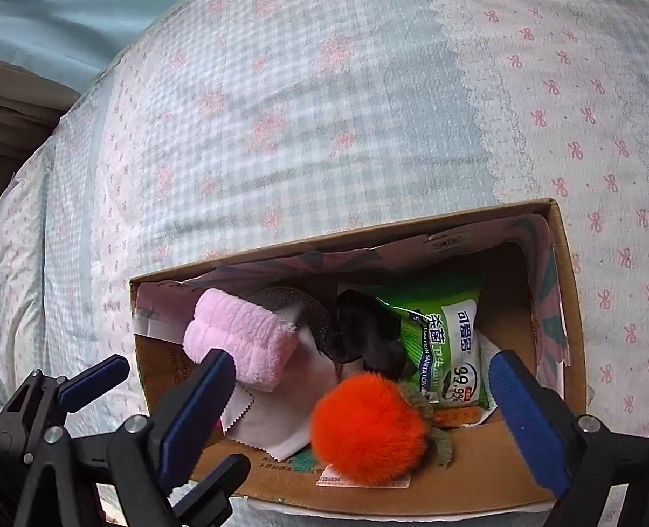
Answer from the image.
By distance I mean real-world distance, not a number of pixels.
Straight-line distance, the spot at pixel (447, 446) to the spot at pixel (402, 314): 9.4 cm.
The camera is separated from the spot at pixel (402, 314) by 20.9 cm.
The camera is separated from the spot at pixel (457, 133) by 24.1 cm.
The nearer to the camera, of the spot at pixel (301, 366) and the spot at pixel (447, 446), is the spot at pixel (447, 446).
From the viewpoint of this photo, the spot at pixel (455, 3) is 23.8 cm away.
